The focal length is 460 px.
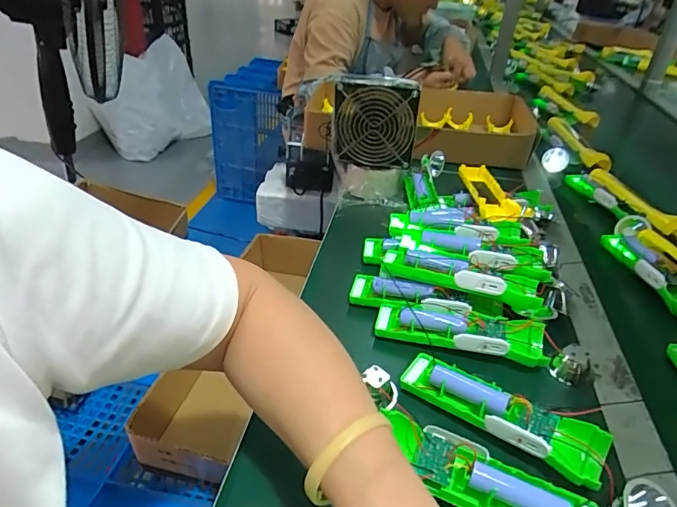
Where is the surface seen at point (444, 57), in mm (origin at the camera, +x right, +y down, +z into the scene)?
(277, -513, 1210)

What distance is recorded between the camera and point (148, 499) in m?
0.507

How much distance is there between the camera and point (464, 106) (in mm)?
956

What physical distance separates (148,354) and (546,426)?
303 millimetres

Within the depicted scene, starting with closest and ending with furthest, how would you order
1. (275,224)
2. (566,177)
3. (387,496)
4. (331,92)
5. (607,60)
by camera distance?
(387,496) → (566,177) → (331,92) → (275,224) → (607,60)

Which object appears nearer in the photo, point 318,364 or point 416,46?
point 318,364

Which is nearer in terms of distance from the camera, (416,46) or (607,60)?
(416,46)

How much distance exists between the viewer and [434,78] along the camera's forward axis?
1.081 metres

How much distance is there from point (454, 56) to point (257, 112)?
0.979 m

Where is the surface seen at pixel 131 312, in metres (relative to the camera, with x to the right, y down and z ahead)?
(-0.108, 0.031, 0.241)

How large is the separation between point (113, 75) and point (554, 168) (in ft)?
3.245

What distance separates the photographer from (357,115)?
0.666 meters

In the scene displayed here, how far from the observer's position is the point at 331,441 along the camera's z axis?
25.3cm

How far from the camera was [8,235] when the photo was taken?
0.619ft

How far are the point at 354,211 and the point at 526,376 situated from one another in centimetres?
34.6

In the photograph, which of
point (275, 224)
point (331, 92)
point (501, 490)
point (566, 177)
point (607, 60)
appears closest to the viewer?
point (501, 490)

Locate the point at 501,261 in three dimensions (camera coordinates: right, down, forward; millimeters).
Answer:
(176, 8, 501)

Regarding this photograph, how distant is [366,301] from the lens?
502mm

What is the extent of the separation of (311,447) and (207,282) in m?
0.115

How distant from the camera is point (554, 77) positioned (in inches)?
55.58

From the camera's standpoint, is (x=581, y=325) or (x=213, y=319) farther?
(x=581, y=325)

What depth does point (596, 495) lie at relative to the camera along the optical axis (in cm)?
33.7

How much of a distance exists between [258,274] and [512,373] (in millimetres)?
272
